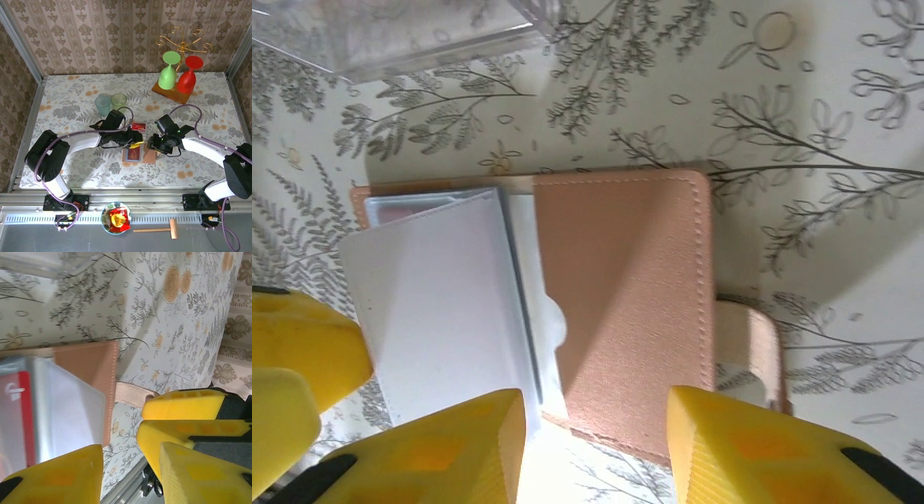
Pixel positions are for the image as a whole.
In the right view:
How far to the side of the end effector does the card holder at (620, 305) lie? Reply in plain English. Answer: Lining my fingers up with the card holder at (620, 305) takes a sideways move of 0.8 cm right.
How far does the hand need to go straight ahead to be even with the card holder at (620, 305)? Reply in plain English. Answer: The approach-axis offset between the TCP and the card holder at (620, 305) is 4.3 cm.
